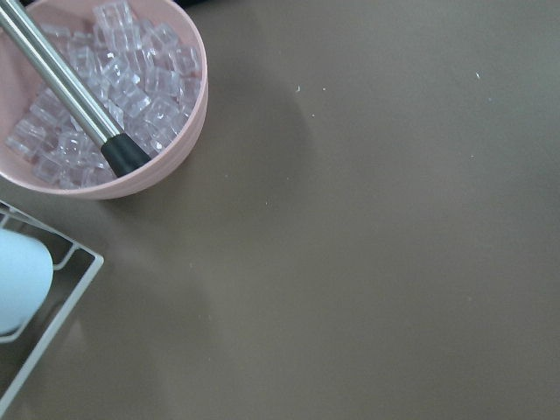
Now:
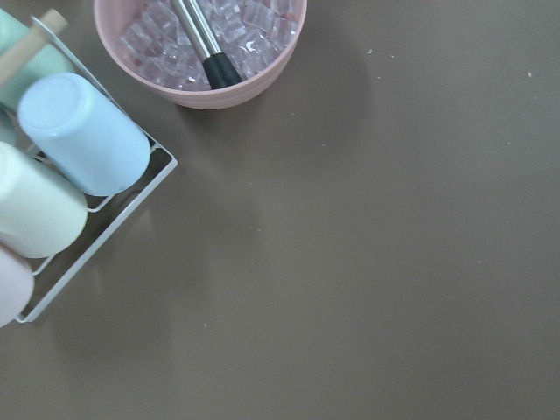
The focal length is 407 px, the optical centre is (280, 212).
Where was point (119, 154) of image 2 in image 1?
[4, 285]
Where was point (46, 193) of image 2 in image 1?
out of view
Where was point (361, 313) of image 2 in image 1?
[348, 395]
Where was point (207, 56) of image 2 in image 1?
[104, 141]
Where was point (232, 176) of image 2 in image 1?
[169, 261]
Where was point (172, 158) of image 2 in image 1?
[96, 256]
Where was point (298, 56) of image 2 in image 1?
[221, 110]
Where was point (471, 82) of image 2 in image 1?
[415, 99]
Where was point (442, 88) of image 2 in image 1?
[385, 112]
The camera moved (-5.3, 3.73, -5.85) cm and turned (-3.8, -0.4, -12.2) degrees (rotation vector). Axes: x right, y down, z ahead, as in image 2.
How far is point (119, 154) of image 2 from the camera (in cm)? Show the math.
In image 1: (4, 285)
Lens distortion: small
Corrected for the turn = (4, 285) rotated by (3.8, 0.4, 12.2) degrees = (3, 199)
Disparity in x = 3 − 119 = -116 px
Pixels from centre = 3 − 280 = -277 px
Depth = (focal length × move right − pixels from centre × move ahead) / disparity = (407 × (-5.3) − (-277) × (-5.85)) / (-116) = (-2157.1 − 1620.45) / (-116) = -3777.55 / (-116) = 32.6 cm
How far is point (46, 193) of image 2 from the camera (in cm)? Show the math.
In image 1: out of view, so can't triangulate
Estimated depth ≈ 30.5 cm
